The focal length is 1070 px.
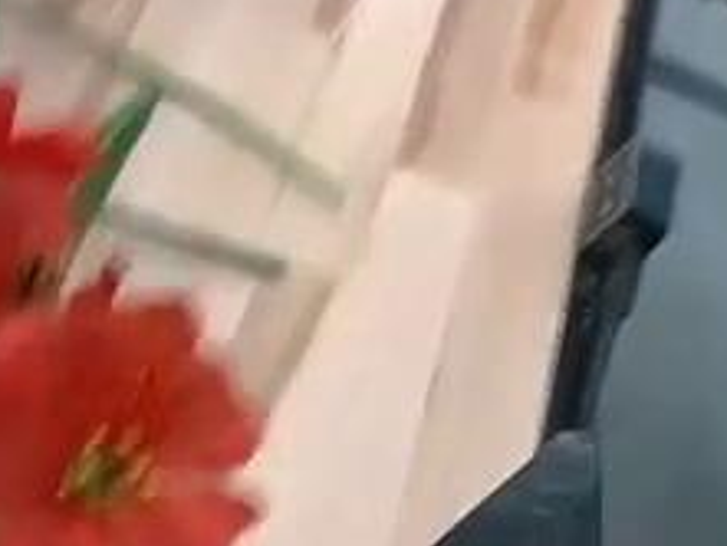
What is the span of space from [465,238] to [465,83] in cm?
8.8

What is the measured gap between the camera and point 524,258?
50.2 centimetres

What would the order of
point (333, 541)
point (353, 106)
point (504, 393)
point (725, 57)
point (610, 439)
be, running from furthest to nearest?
point (725, 57), point (610, 439), point (353, 106), point (504, 393), point (333, 541)

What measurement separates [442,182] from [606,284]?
0.09 meters

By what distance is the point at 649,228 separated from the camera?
46.3cm

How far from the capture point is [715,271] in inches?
63.27

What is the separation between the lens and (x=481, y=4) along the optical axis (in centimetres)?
56.6

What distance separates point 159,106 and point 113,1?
0.185 feet

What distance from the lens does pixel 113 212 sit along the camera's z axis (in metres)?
0.47

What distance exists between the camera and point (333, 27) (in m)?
0.54

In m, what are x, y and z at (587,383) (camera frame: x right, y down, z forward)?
(0.101, 0.050, 0.473)

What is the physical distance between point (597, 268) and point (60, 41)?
0.828ft

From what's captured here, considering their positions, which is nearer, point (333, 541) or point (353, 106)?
point (333, 541)

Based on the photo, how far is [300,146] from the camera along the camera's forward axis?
50.0 centimetres

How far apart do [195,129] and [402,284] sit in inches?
4.37

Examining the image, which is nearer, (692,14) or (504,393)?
(504,393)

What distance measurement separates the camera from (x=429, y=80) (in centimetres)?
53.5

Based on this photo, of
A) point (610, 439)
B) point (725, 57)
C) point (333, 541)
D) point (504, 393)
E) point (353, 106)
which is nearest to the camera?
point (333, 541)

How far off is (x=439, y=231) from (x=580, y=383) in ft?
0.31

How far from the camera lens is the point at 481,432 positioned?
0.46 meters

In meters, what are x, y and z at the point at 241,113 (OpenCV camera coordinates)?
(-0.051, -0.071, 0.502)

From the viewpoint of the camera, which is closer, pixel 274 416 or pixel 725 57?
pixel 274 416

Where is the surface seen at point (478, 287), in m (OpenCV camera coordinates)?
(0.053, 0.007, 0.489)
